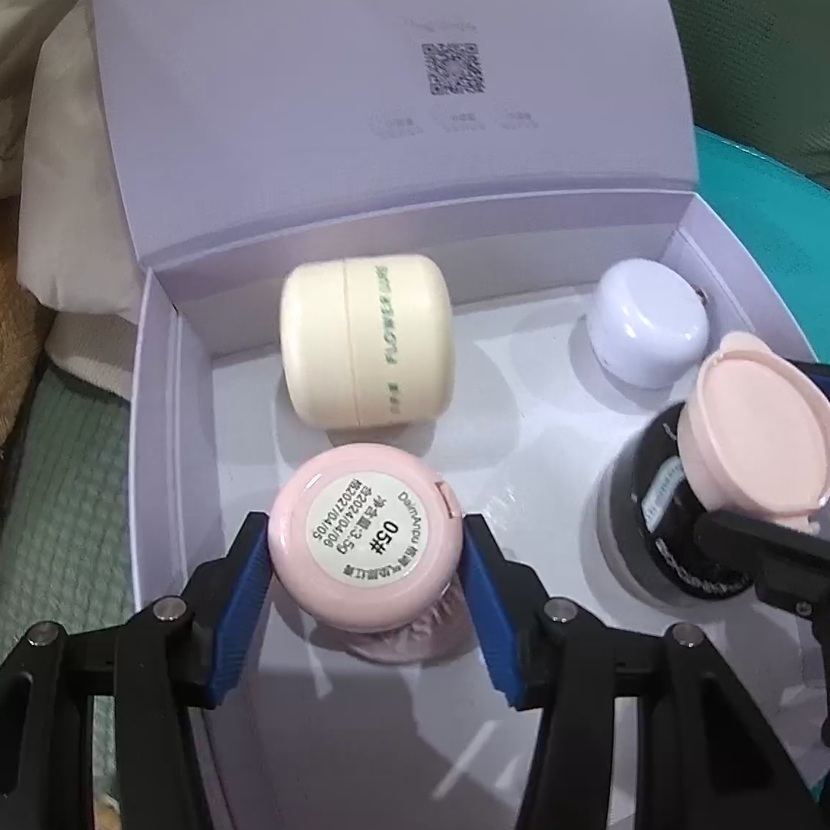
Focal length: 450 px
[request] Is the measured width of the small white jar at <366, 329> above 0.1 meters?
A: No
B: Yes
[reply] A: No
[request] If the robot picked up the box lid, which way would it have to carry it in the image to reach the pink round compact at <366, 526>, down or up?
A: down
B: up
[reply] A: down
[request] Relative to the box lid at <285, 81>, where is the small white jar at <366, 329> along the camera's left/right, up/down and forward/back axes?
A: right by 0.024 meters, then down by 0.075 meters, then forward by 0.008 meters
B: left by 0.024 meters, then up by 0.075 meters, then forward by 0.008 meters
C: right by 0.024 meters, then up by 0.075 meters, then forward by 0.008 meters
D: left by 0.024 meters, then down by 0.075 meters, then forward by 0.008 meters
[reply] A: right by 0.024 meters, then down by 0.075 meters, then forward by 0.008 meters
